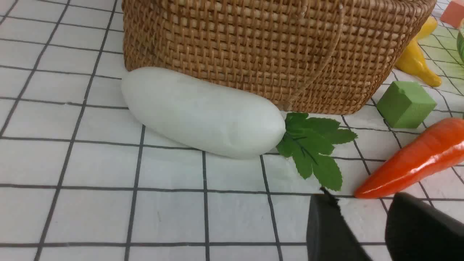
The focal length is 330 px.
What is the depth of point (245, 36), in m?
0.241
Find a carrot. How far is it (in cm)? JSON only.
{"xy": [434, 152], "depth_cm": 28.5}
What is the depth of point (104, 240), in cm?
20.7
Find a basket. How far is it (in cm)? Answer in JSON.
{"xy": [303, 52], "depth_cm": 25.5}
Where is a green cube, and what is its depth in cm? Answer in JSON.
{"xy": [406, 103], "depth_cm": 32.3}
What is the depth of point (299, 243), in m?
0.237
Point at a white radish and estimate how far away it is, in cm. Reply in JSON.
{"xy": [216, 118], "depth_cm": 24.6}
